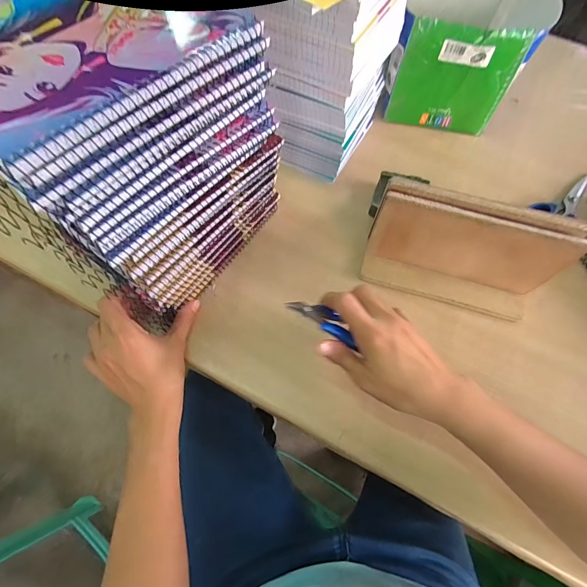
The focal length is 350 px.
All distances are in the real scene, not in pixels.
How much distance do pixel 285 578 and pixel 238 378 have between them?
24.9cm

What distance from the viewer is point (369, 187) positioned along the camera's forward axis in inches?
19.26

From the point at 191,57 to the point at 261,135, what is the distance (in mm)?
101

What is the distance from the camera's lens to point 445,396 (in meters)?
0.28

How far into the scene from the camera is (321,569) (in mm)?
414

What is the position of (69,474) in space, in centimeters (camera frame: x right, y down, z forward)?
(-73.7, 59.7, 115.1)

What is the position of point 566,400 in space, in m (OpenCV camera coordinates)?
(0.291, 0.114, 0.372)

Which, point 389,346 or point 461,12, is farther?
point 461,12

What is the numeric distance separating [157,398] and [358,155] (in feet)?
1.38

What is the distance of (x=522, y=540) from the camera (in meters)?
0.33

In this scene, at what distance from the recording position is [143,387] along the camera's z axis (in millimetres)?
328

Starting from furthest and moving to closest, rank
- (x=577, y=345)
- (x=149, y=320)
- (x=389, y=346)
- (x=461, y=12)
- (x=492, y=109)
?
(x=461, y=12) > (x=492, y=109) > (x=577, y=345) > (x=149, y=320) > (x=389, y=346)

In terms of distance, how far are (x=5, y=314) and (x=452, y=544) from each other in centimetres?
165.7

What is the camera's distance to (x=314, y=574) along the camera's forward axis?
0.41 metres

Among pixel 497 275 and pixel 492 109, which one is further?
pixel 492 109

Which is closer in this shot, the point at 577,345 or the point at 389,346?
the point at 389,346

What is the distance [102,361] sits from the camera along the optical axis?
0.34 metres

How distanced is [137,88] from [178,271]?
176mm

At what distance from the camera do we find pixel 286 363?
1.266 ft

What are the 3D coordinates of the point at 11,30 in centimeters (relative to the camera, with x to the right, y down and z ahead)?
(-19.4, -18.1, 24.0)

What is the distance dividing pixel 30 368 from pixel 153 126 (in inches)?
58.70

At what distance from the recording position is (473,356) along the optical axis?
396mm

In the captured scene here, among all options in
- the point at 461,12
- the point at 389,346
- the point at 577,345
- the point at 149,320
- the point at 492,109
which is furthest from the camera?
the point at 461,12
